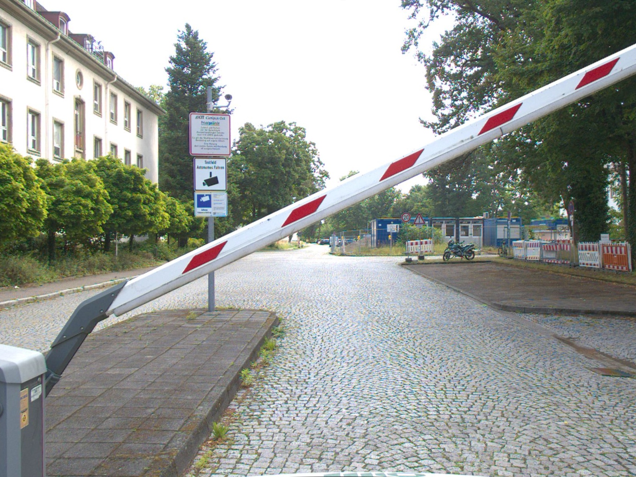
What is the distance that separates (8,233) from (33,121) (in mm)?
16343

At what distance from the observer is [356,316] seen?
13.0 meters

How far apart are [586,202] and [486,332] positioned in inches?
1054

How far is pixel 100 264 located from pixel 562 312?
20634 mm

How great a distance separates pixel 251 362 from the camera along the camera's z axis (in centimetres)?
751

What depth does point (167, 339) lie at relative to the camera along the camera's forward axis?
28.1ft

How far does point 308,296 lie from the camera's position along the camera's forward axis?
1706cm

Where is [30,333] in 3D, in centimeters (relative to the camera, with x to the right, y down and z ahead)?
(-484, 152, 1098)

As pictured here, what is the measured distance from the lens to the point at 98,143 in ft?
141

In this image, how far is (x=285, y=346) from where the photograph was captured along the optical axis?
9.27 metres

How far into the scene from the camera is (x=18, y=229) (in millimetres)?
20068

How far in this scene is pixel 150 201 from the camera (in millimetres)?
31485

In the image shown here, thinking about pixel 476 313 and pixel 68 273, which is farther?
pixel 68 273

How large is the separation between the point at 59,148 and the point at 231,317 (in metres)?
29.5

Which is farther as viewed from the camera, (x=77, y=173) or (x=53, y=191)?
(x=77, y=173)

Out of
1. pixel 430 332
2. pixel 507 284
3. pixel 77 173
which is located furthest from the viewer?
pixel 77 173

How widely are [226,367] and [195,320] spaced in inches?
150

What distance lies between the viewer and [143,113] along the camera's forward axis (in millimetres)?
52004

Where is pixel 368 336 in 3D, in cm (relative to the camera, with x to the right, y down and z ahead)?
(83, 153, 1050)

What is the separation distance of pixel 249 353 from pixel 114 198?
2379 centimetres

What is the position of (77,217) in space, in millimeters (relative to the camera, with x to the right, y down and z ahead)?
(-9194, -775, 24937)

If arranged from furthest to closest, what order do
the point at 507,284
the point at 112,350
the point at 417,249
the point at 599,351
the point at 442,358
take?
the point at 417,249
the point at 507,284
the point at 599,351
the point at 442,358
the point at 112,350
